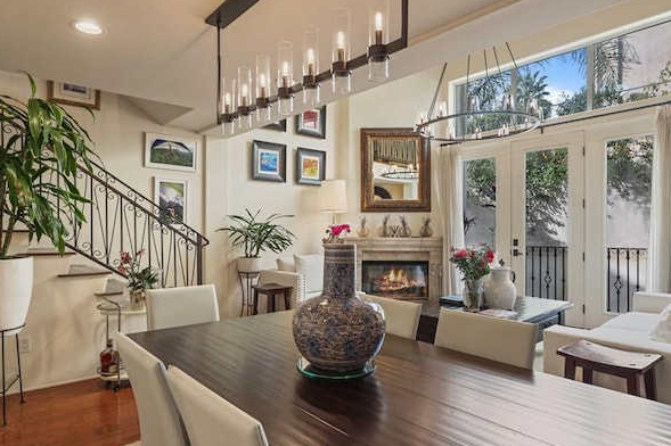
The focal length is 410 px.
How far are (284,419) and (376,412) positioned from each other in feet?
0.88

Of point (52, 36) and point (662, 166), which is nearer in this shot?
point (52, 36)

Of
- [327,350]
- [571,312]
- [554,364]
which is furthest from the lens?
[571,312]

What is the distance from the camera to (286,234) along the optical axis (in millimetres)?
5972

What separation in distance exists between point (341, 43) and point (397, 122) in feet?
16.0

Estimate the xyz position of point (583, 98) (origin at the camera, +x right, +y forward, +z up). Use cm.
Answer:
(306, 502, 154)

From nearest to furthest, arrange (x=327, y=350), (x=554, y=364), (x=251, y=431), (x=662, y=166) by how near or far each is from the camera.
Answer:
(x=251, y=431) → (x=327, y=350) → (x=554, y=364) → (x=662, y=166)

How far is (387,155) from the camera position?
6.40m

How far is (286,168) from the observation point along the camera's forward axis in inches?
236

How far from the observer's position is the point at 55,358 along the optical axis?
3.28 meters

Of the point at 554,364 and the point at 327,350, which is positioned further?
the point at 554,364

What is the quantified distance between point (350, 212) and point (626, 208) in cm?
356

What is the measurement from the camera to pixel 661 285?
160 inches

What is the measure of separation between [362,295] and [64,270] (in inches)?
102

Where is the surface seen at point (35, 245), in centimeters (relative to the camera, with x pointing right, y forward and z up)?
(-283, 386, -21)

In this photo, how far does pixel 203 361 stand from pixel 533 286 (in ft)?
16.1

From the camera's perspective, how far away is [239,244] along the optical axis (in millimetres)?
5384

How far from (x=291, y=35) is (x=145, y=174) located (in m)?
2.97

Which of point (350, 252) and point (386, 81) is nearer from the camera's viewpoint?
point (350, 252)

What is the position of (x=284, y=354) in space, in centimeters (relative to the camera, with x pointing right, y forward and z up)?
(-22, 175, -57)

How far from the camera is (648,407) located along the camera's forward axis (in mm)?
1208

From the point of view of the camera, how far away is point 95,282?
3461 millimetres

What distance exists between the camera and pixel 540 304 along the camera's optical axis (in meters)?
3.76
